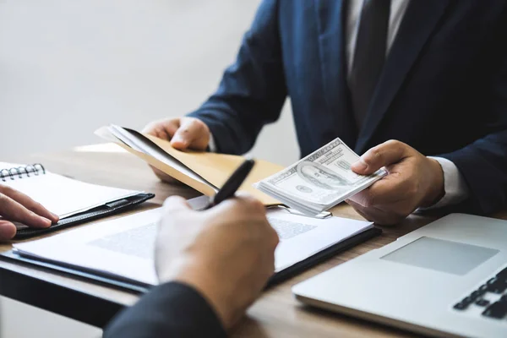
The black pen has a width of 1.2 centimetres.
Judging from the image, the hundred dollar bill at (318, 179) is about 14.6 centimetres long.
The black pen at (231, 183) and the hundred dollar bill at (318, 179) are 24.4 centimetres apart.
Looking at the black pen and the hundred dollar bill at (318, 179), the camera sits closer to the black pen.
